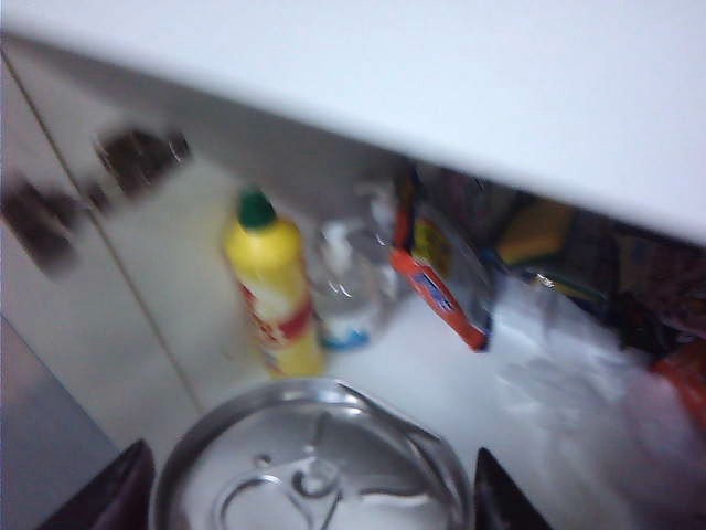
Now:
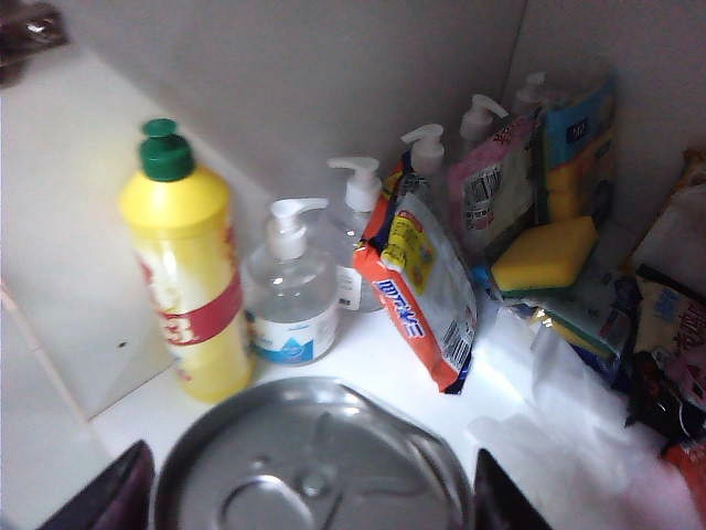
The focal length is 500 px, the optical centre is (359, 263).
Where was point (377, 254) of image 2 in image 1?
[408, 255]
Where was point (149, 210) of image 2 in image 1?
[253, 255]
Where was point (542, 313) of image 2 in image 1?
[541, 276]
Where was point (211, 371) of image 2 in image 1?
[299, 364]
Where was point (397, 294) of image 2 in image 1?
[429, 282]
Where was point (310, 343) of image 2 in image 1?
[365, 332]
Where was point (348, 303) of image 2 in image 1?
[389, 296]
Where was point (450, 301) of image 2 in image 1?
[469, 280]
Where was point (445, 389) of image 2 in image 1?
[475, 348]
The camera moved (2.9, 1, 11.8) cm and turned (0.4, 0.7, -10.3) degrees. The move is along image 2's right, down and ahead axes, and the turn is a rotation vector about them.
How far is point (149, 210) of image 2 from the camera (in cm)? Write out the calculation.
In image 1: (253, 255)
Lens distortion: small
With the camera's turn undone = (253, 255) rotated by (-0.4, -0.7, 10.3) degrees = (249, 239)
Parallax in x = 249 - 149 = 100 px
Pixels from centre = 249 - 359 = -110 px
Depth = (focal length * move right - pixels from centre * move ahead) / parallax = (500 * 2.9 - (-110) * 11.8) / 100 = (1450 - (-1298)) / 100 = 2748 / 100 = 27.5 cm
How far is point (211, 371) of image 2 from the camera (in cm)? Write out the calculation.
In image 1: (299, 364)
Lens distortion: small
With the camera's turn undone = (299, 364) rotated by (-0.4, -0.7, 10.3) degrees = (275, 355)
Parallax in x = 275 - 211 = 64 px
Pixels from centre = 275 - 359 = -84 px
Depth = (focal length * move right - pixels from centre * move ahead) / parallax = (500 * 2.9 - (-84) * 11.8) / 64 = (1450 - (-991.2)) / 64 = 2441.2 / 64 = 38.1 cm
